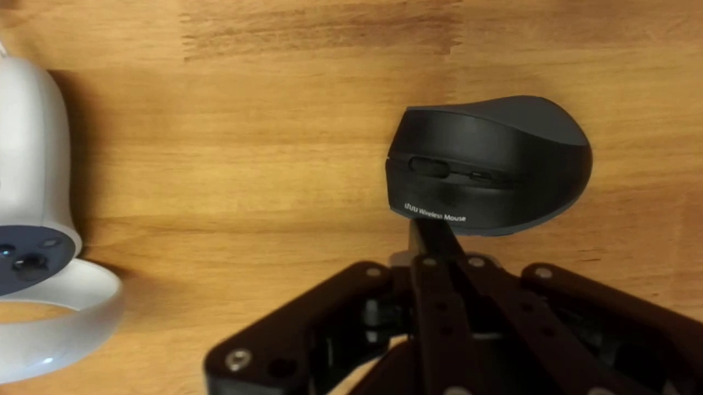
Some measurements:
Q1. In the real world, how long is the mouse, in centimeters? No need to be exact. Return JSON.
A1. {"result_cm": 10}

Q2. open gripper how much for the mouse, in centimeters? No need to be exact. Return JSON.
A2. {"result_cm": 6}

